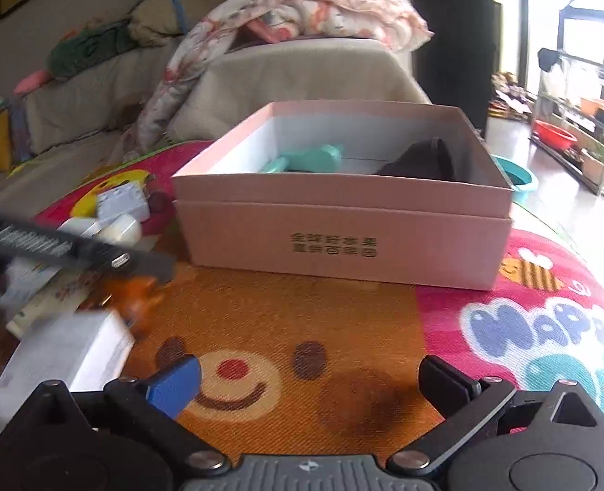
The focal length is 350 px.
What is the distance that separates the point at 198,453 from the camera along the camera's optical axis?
0.176 ft

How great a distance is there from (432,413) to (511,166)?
152.6 cm

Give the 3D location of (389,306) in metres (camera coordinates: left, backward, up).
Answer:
(-0.049, -0.190, -0.034)

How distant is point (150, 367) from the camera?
165mm

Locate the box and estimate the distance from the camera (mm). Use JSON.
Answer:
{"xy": [341, 236], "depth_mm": 193}

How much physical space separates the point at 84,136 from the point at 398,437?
134.0 cm

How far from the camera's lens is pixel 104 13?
0.980 metres

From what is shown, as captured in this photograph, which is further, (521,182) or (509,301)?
(521,182)

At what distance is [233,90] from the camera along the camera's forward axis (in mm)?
430

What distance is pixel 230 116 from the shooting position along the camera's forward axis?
0.450 meters

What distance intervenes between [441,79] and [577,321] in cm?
89.3

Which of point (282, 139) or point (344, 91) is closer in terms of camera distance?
point (282, 139)

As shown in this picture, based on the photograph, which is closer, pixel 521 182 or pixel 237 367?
pixel 237 367

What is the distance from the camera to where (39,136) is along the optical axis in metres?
1.083

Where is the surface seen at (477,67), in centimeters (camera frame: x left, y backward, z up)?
(-50.3, -83.0, 53.2)

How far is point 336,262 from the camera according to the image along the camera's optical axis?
0.204 metres

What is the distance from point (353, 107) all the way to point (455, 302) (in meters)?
0.229

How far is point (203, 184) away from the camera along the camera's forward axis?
7.71 inches
